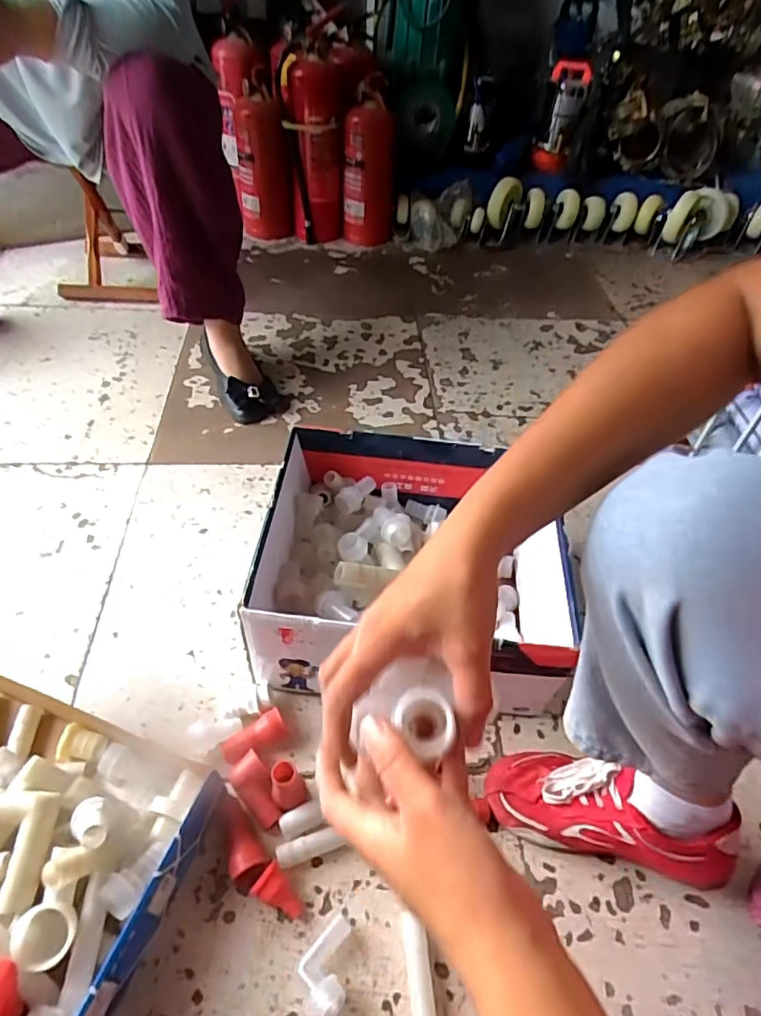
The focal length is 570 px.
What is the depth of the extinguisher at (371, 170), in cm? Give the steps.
Edge pixels: (371, 73), (368, 247)
Physical size: about 45.7 cm
Apparent size = sqrt((371 - 368)^2 + (247 - 73)^2) = 174 px
Depth = focal length * physical size / apparent size = 570 * 45.7 / 174 = 149.7 cm
